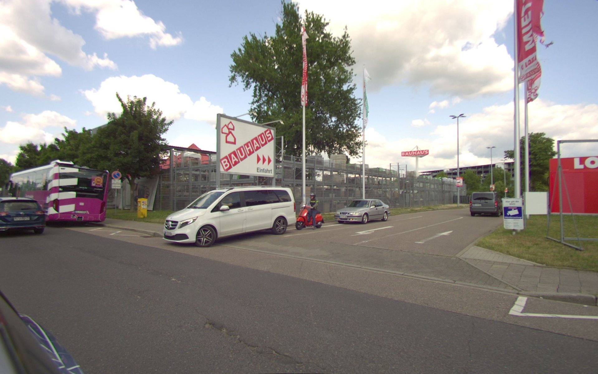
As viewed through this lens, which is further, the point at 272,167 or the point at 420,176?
the point at 420,176

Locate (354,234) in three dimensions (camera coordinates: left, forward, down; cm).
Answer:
(-242, 1258, 190)

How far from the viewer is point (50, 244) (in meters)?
9.82

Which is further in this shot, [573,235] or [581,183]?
[581,183]

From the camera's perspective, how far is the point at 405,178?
38510 millimetres

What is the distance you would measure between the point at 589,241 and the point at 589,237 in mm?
711

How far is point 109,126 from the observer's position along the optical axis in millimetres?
25942

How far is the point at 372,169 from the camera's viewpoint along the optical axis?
34.5m

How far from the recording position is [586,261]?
22.3ft

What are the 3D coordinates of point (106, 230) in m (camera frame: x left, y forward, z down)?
(9.34, 15.47, 2.16)

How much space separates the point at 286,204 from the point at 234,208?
2.48 m

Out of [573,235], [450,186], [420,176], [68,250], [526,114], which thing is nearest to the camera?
[68,250]

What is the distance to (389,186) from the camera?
36290 millimetres

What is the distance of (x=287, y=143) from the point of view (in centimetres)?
3577

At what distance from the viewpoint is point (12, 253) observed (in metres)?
8.15

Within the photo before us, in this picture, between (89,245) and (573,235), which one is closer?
(89,245)

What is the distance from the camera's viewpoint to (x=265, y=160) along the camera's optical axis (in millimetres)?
18188

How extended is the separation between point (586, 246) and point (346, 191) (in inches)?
757

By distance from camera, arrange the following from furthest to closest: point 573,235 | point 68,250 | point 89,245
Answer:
point 573,235 > point 89,245 > point 68,250

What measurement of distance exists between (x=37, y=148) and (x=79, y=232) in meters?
41.9

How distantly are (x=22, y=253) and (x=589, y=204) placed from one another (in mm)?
27410

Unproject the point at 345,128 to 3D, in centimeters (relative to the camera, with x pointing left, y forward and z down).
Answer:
(-574, 3461, -619)

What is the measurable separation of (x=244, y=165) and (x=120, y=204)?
71.8 ft
